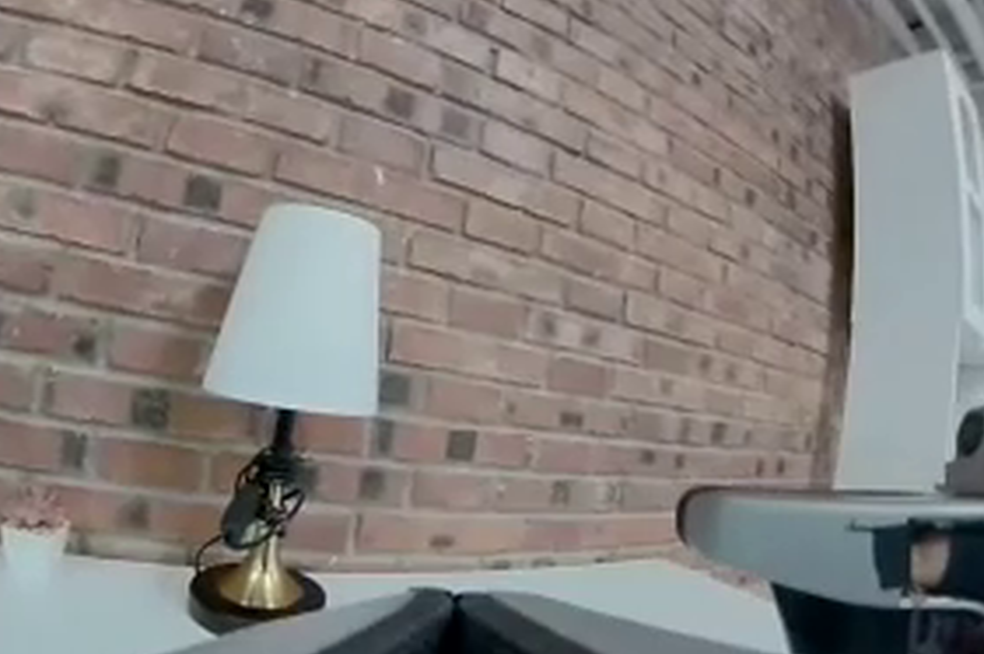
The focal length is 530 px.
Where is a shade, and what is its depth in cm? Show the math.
Pixel: (299, 337)
Endpoints: (289, 406), (313, 208)
Span in the image = √((313 - 289)² + (406 - 208)²) = 199 px
Real span ≈ 16.7 cm
Distance = focal length × real span / span in the image = 530 × 16.7 / 199 = 44.5 cm
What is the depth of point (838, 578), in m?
0.130
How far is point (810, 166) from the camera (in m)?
1.100
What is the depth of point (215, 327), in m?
0.539
